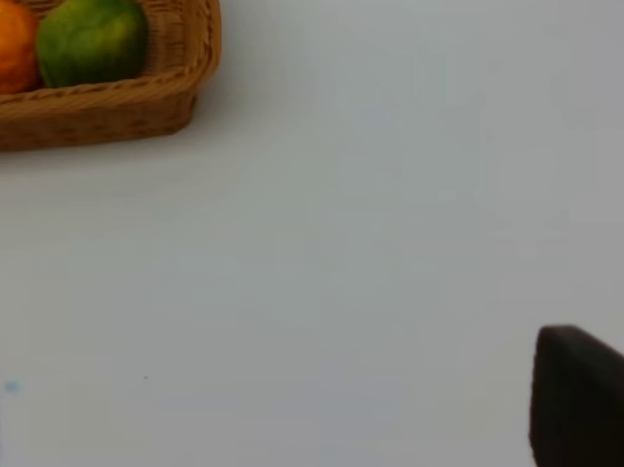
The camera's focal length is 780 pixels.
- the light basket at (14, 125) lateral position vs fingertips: 14.4 centimetres to the left.
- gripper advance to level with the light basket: 38.4 centimetres.
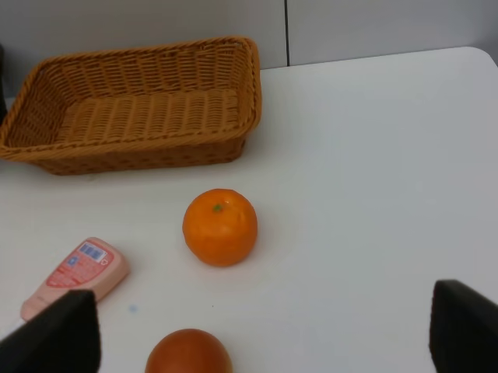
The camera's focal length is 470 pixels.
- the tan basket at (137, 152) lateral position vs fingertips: 12.2 centimetres to the left.
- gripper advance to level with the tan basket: 38.8 centimetres.
